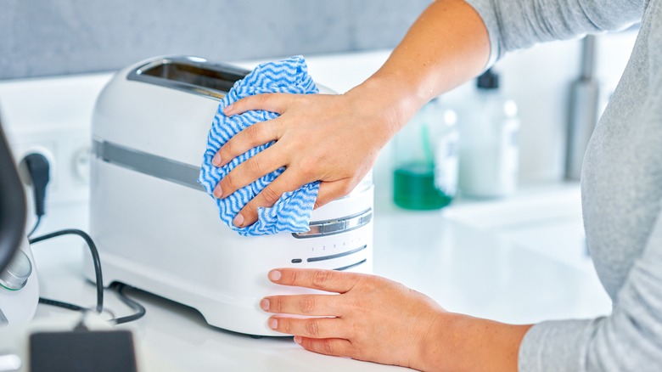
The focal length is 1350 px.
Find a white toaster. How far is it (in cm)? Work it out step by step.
Pixel: (182, 215)
Edge pixels: (96, 105), (302, 291)
Size in pixels = sqrt((302 - 96)^2 + (291 - 105)^2) = 278 px
Actual size ≈ 25.9 cm
Distance = focal length * actual size / size in pixels = 1350 * 25.9 / 278 = 125.8 cm
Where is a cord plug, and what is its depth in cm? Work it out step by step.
Pixel: (38, 179)
Edge pixels: (36, 153), (41, 216)
Size in pixels = sqrt((41 - 36)^2 + (216 - 153)^2) = 63 px
Actual size ≈ 6.7 cm
Distance = focal length * actual size / size in pixels = 1350 * 6.7 / 63 = 143.6 cm
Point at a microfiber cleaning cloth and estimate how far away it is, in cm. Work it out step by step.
Pixel: (232, 126)
Edge pixels: (257, 234), (262, 64)
Size in pixels = sqrt((262 - 257)^2 + (234 - 64)^2) = 170 px
Actual size ≈ 15.0 cm
Distance = focal length * actual size / size in pixels = 1350 * 15.0 / 170 = 119.1 cm
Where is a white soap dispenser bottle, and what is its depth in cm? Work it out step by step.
Pixel: (489, 141)
Edge pixels: (487, 197), (490, 70)
Size in pixels = sqrt((490 - 487)^2 + (197 - 70)^2) = 127 px
Actual size ≈ 16.1 cm
Distance = focal length * actual size / size in pixels = 1350 * 16.1 / 127 = 171.1 cm
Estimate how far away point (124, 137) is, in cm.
129.2
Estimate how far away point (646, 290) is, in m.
1.008
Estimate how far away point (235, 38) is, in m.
1.597
